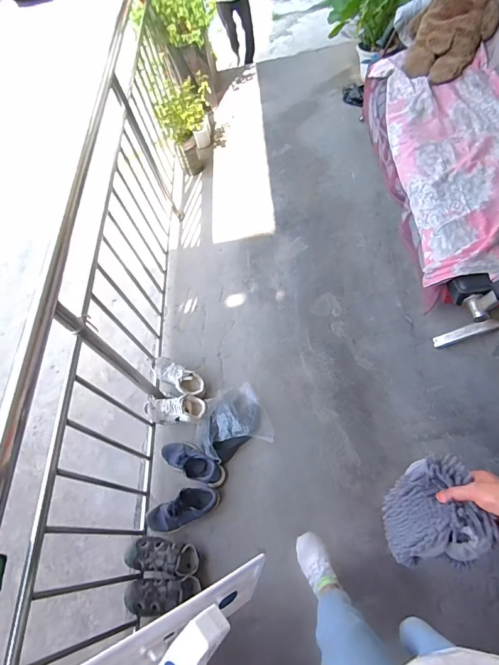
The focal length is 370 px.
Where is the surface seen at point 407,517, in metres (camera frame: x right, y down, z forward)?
(0.264, 0.309, 0.624)

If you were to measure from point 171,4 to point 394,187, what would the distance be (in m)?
1.599

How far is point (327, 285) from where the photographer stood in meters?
1.798

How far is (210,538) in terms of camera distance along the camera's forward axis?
4.456 ft

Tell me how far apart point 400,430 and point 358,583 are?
54.2 cm

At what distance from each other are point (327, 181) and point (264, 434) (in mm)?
1473

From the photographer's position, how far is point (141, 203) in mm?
1685

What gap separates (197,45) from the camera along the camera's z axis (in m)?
2.178

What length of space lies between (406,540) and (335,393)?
933mm

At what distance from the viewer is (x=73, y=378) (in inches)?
41.20

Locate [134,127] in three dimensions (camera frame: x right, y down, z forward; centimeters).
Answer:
(-52.5, -93.2, 170.0)

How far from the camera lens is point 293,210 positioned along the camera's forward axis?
81.79 inches

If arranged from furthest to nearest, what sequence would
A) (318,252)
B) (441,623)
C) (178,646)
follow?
(318,252) > (441,623) > (178,646)

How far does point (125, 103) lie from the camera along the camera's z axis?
1621 mm

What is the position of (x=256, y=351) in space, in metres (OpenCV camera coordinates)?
(0.033, 0.086, 1.727)

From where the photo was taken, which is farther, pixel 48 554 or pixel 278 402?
pixel 48 554

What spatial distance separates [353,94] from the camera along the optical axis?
2.358 m

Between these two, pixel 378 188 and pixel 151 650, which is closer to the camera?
pixel 151 650

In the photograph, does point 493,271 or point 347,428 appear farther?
point 347,428

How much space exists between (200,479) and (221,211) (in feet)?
4.693

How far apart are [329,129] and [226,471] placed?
2.081 metres

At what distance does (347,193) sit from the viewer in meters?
2.063

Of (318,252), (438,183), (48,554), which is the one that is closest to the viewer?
(438,183)
